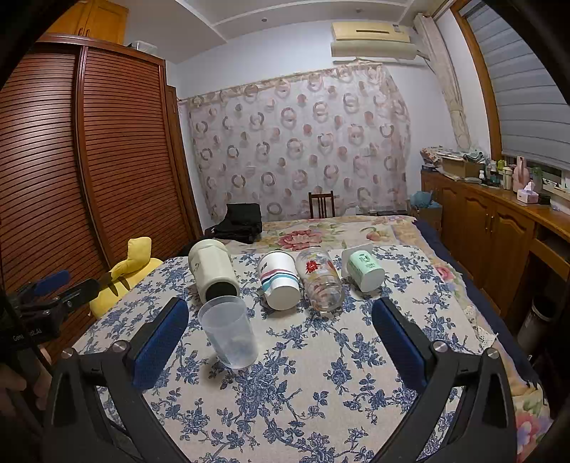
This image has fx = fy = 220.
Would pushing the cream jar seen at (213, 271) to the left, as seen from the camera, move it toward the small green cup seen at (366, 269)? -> no
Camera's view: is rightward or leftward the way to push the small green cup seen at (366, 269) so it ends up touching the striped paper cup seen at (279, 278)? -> leftward
